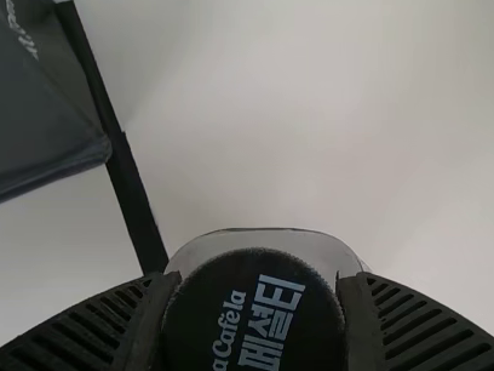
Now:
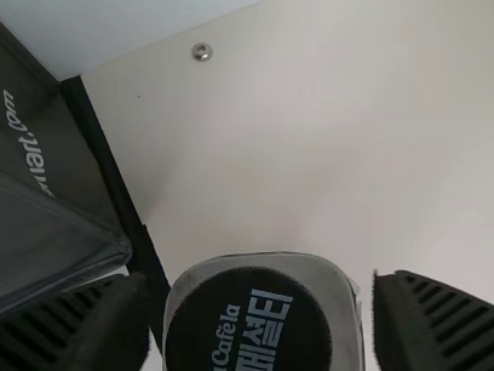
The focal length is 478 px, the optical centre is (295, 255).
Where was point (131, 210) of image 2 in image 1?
[113, 119]
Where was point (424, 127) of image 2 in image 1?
[372, 67]
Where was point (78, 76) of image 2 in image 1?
[71, 1]
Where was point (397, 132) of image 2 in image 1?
[349, 70]
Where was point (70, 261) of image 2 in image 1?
[57, 153]
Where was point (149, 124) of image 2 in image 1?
[133, 47]
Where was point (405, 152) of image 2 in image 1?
[354, 86]
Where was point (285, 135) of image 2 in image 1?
[252, 65]
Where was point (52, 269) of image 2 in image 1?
[41, 158]
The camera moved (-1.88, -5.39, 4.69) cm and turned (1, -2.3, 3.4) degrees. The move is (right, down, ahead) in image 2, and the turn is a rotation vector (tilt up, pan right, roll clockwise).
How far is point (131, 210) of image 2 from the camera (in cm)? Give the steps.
Match in image 1: (113, 119)
Lens distortion: small
Without the rotation = (113, 119) rotated by (-1, 2.3, -3.4) degrees = (128, 140)
Parallax in y = 140 - 210 = -70 px
Pixels from centre = 140 - 255 = -115 px
Depth = (focal length * move down - pixels from centre * move ahead) / parallax = (478 * (-5.39) - (-115) * 4.69) / (-70) = (-2576.42 - (-539.35)) / (-70) = -2037.07 / (-70) = 29.1 cm
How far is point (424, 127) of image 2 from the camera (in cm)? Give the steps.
Match in image 1: (372, 67)
Lens distortion: small
Without the rotation = (372, 67) rotated by (-1, 2.3, -3.4) degrees = (380, 71)
Parallax in y = 71 - 127 = -56 px
Pixels from centre = 71 - 255 = -184 px
Depth = (focal length * move down - pixels from centre * move ahead) / parallax = (478 * (-5.39) - (-184) * 4.69) / (-56) = (-2576.42 - (-862.96)) / (-56) = -1713.46 / (-56) = 30.6 cm
